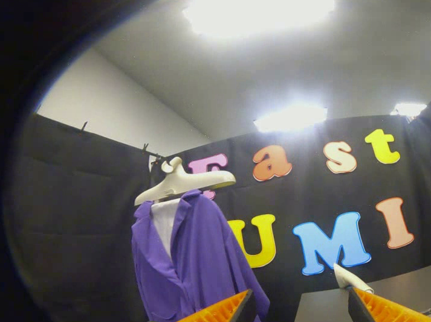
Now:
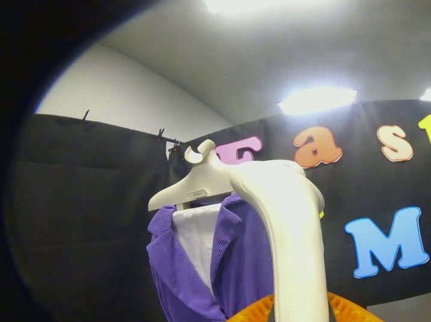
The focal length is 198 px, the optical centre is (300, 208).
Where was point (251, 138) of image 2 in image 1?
[218, 155]
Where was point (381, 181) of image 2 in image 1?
[325, 190]
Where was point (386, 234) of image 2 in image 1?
[329, 236]
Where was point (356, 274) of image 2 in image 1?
[304, 271]
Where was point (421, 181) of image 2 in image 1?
[363, 189]
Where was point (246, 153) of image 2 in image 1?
[214, 168]
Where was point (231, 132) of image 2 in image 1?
[203, 149]
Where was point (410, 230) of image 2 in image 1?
[350, 232]
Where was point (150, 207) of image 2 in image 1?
[136, 203]
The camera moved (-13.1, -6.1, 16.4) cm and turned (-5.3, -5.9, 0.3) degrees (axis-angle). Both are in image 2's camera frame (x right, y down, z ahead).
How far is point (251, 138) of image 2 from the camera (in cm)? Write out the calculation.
In image 1: (218, 155)
Lens distortion: too large to triangulate
Depth: about 89.5 cm
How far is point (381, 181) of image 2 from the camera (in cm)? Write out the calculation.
In image 1: (325, 190)
Lens distortion: too large to triangulate
Depth: about 82.5 cm
